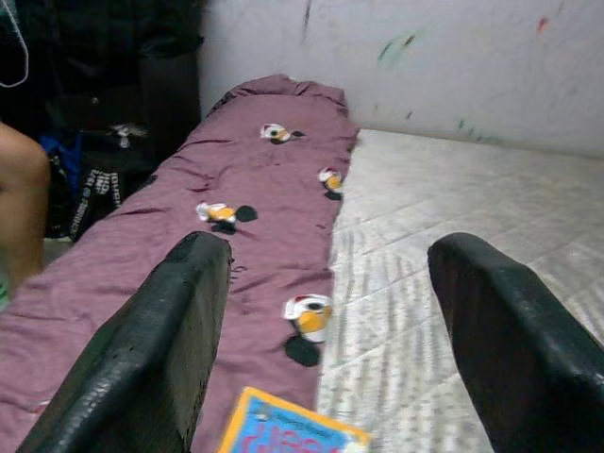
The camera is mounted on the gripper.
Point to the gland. Gland not visible
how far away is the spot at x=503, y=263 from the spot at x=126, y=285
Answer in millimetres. 604mm
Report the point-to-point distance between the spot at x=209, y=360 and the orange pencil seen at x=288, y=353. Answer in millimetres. No orange pencil visible
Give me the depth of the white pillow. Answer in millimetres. White pillow not visible
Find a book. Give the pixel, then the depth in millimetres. x=283, y=433, 415mm
